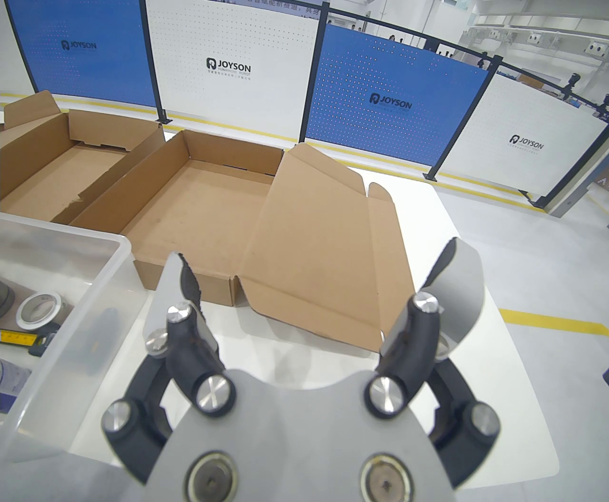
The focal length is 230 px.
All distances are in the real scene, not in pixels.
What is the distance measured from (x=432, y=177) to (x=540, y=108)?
1.067 metres

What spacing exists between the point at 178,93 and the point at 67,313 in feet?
8.754

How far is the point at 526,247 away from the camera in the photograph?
74.01 inches

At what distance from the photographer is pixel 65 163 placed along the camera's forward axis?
0.421 metres

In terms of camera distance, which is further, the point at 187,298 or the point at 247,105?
the point at 247,105

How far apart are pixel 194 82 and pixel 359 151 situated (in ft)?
5.789

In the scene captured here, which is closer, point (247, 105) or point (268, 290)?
point (268, 290)

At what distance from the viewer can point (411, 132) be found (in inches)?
87.07

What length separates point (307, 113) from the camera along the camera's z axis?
7.214 feet

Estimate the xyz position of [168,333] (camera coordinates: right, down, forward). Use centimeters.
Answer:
(-4.5, 3.1, 7.5)

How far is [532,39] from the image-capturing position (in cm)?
217.9

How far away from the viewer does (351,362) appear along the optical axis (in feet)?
0.895

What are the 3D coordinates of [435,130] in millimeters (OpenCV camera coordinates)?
(1294, -1079, 2165)

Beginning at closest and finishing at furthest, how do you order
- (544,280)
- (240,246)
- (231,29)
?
(240,246) → (544,280) → (231,29)

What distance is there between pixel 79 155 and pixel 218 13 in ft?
6.898

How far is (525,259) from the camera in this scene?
175.9 cm

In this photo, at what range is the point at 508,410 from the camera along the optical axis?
0.849ft

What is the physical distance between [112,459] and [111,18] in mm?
3042

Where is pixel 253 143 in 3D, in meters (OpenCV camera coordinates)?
(-0.099, -0.199, 0.461)

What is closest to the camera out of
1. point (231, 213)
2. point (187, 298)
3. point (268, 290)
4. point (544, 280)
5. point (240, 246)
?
point (187, 298)

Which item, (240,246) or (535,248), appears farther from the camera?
(535,248)

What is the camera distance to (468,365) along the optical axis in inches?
11.47

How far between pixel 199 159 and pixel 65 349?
431mm
